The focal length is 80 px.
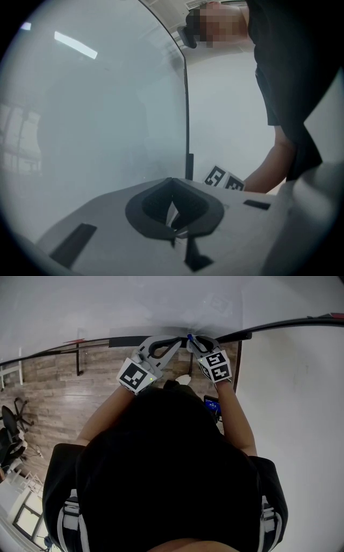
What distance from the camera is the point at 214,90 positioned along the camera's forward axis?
798 mm

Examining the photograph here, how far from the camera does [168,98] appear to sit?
193 mm

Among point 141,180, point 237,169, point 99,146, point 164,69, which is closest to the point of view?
point 99,146

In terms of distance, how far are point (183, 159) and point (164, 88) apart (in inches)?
8.17

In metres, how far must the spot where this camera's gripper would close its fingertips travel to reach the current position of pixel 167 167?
0.066

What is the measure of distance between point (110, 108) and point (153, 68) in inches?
5.63

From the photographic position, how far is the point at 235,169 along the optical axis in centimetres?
55.6

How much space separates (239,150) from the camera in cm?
57.4

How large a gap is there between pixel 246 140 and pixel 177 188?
30.71 inches

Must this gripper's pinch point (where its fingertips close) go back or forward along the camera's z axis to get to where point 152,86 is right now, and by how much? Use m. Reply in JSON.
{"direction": "forward", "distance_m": 0.033}

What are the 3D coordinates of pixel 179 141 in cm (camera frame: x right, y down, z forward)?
(2.1, 1.1, 23.1)

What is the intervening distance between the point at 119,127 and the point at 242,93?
1.069 meters

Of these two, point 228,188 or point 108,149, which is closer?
point 108,149

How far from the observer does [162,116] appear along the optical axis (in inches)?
6.68

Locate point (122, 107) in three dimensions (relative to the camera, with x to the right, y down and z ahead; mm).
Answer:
(-65, -41, 93)

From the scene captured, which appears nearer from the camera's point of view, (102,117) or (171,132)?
(102,117)

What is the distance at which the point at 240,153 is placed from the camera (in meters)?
0.559

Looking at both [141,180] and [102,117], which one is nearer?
[102,117]

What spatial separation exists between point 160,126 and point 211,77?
3.766 ft

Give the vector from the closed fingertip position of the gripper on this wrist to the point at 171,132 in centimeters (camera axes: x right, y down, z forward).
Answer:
(-1.1, -6.6, 8.4)

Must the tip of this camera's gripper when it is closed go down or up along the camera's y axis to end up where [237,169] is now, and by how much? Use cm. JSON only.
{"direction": "down", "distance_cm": 21.4}

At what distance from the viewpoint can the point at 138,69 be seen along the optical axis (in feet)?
0.367

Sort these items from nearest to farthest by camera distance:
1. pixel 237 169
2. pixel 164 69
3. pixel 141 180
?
pixel 141 180
pixel 164 69
pixel 237 169

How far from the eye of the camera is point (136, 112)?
4.42 inches

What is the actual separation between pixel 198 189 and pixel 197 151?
0.722 m

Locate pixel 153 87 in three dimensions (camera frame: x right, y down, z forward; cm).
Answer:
(-3.8, -10.0, 14.6)

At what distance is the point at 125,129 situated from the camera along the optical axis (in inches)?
3.81
